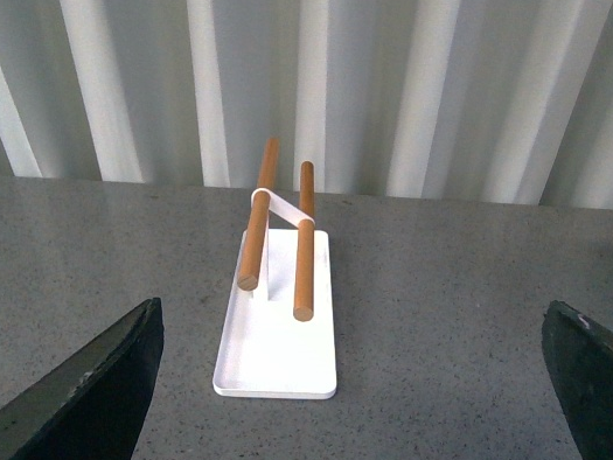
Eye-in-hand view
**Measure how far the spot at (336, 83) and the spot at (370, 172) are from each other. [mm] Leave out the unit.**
163

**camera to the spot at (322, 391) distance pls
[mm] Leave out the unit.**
397

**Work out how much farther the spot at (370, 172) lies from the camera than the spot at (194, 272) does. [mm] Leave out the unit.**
182

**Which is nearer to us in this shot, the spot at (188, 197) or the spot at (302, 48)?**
spot at (302, 48)

